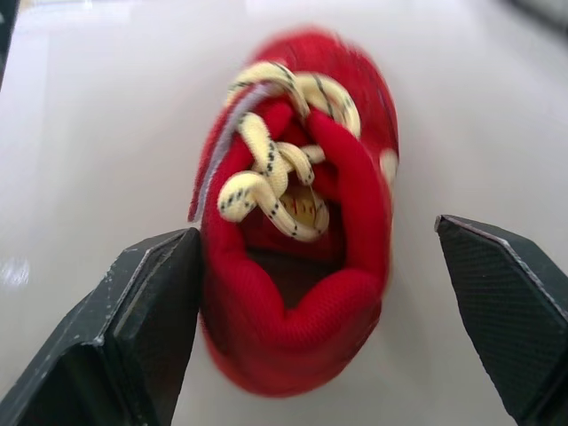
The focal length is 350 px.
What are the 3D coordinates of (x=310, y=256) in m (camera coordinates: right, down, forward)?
(0.007, 0.012, 0.099)

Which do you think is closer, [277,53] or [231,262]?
[231,262]

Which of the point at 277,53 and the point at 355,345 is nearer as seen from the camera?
the point at 355,345

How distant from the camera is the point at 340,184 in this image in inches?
3.62

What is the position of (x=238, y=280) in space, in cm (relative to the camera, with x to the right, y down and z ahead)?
(-1.1, 1.5, 7.9)

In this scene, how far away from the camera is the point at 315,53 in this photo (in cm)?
12.1

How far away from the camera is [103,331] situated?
0.056m

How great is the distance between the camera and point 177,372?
0.237ft

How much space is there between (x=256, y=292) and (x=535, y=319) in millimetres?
53

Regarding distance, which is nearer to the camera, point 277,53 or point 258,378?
point 258,378

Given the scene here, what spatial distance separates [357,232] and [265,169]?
0.027 meters

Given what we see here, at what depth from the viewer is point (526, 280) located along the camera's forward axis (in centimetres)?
6.4

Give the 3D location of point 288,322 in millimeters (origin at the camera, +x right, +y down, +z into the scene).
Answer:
(1, 23, 73)

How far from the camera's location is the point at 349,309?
0.075 meters

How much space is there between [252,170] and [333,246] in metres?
0.031

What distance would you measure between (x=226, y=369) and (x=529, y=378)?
0.065 metres

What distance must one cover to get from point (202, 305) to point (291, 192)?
0.038 metres

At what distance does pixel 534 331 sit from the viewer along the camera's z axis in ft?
0.204

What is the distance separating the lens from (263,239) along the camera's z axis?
95 millimetres

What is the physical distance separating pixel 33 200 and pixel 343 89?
0.399 feet

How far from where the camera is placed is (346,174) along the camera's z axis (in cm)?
9.1
